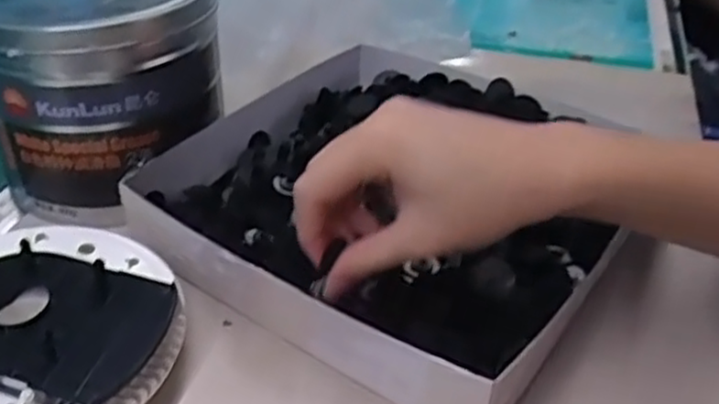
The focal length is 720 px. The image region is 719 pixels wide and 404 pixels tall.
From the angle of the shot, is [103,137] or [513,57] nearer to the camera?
[103,137]

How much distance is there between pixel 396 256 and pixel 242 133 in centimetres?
16.2

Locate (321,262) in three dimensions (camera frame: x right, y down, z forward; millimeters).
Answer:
(-16, 25, 303)

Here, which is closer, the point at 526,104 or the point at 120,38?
the point at 120,38

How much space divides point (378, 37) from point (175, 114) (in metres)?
0.155

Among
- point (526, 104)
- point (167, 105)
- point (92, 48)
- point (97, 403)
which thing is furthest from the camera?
point (526, 104)

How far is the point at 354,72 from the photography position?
1.622ft

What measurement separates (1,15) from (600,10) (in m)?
0.505

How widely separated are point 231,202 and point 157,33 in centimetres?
9.3

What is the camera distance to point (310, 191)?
29.3 centimetres

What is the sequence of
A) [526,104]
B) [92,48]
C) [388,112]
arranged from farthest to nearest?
1. [526,104]
2. [92,48]
3. [388,112]

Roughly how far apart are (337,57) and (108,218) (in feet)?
0.629

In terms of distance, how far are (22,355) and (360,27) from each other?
0.285 meters

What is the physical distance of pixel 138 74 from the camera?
0.341m

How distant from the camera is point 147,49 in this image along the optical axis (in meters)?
0.339

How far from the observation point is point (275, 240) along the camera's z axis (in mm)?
348

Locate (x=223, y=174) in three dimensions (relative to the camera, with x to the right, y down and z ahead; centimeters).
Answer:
(-7.7, -1.6, 40.4)

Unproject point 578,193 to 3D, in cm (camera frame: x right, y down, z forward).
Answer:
(8.5, -0.3, 28.5)

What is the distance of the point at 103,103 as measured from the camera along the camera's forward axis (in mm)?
340

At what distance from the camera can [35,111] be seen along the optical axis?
0.341 metres

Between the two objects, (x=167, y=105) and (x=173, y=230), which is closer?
(x=173, y=230)

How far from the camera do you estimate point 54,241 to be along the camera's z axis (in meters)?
0.330

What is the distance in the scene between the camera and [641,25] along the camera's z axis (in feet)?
2.024
